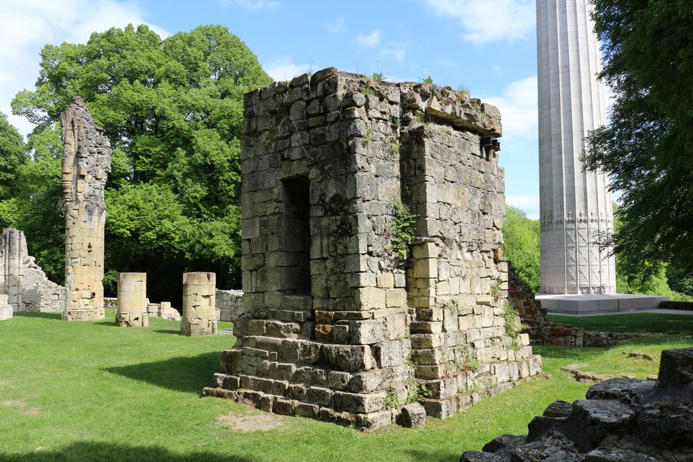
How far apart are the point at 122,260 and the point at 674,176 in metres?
24.5

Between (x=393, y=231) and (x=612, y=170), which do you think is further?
(x=612, y=170)

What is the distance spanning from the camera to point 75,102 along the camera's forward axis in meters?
20.9

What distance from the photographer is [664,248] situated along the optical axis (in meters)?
16.2

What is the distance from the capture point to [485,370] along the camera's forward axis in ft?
28.4

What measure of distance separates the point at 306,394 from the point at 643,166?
13543mm

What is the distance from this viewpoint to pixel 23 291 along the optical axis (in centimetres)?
2541

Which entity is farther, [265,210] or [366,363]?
[265,210]

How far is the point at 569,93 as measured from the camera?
29625mm

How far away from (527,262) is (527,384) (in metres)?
37.0

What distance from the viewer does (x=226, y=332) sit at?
703 inches

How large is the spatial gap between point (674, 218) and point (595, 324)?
19.5ft

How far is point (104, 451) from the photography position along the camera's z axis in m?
6.01

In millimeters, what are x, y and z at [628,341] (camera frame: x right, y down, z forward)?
(7840, 3078, 14297)

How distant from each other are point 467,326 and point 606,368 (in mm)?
3660

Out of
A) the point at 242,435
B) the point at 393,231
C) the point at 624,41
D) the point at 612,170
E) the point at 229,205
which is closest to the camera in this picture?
the point at 242,435

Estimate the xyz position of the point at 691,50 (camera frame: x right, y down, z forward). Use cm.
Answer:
(562, -294, 838)

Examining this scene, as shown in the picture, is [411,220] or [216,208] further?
[216,208]

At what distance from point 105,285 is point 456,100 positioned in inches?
983

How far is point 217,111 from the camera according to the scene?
82.7 ft

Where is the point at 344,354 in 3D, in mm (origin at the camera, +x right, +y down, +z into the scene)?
(-34, 1708, 7133)

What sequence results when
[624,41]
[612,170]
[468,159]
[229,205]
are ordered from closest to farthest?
[468,159] < [624,41] < [612,170] < [229,205]

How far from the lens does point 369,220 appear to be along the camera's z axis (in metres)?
7.50
